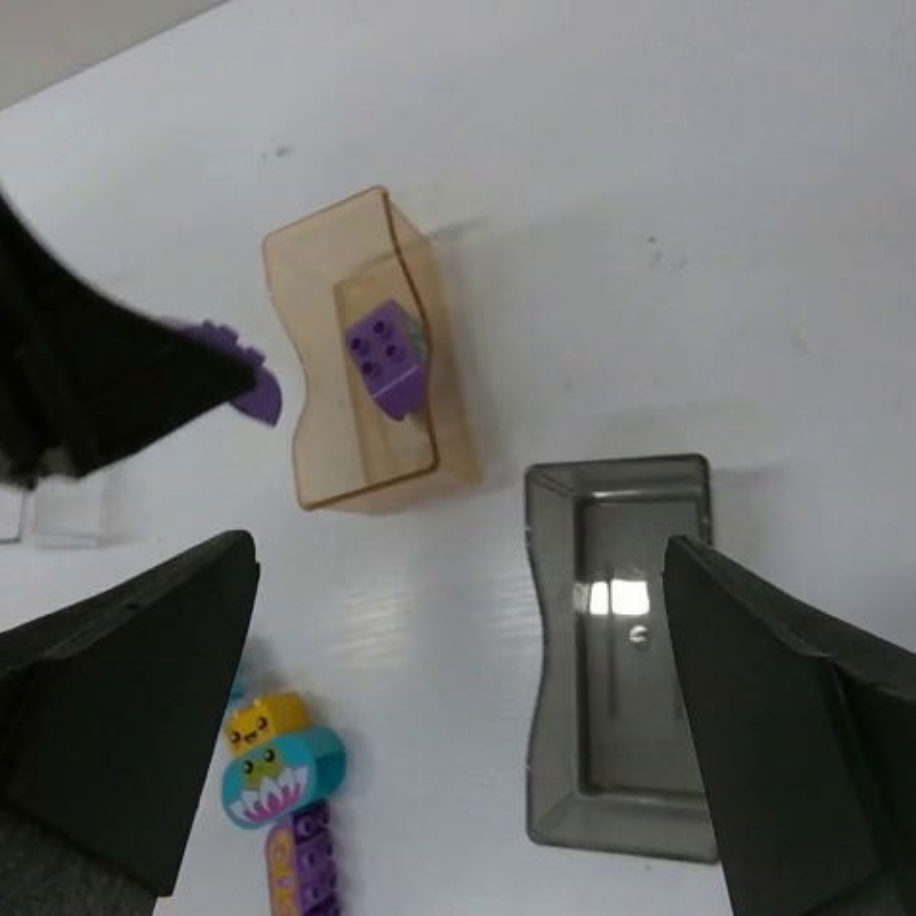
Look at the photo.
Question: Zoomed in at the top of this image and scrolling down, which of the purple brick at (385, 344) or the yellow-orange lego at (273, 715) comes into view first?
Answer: The purple brick

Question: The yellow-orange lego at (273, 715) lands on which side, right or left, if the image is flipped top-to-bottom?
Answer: Left

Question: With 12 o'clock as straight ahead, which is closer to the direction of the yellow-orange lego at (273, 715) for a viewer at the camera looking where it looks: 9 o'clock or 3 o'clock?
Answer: 9 o'clock

